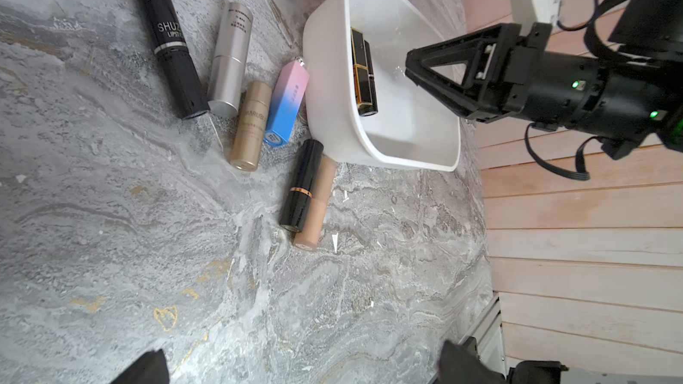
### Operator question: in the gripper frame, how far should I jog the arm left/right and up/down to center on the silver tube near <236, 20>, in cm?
Left by 4.6 cm / up by 9.9 cm

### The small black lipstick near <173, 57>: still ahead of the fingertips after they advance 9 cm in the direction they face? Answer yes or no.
Yes

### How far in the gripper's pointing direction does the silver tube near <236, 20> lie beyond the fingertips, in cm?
About 17.3 cm

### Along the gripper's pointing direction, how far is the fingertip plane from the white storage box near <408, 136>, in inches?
About 13.0 in

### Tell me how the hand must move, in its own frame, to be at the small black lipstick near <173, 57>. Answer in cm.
Left by 7.8 cm / up by 7.9 cm / forward by 13.0 cm

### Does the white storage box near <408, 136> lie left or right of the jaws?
Right

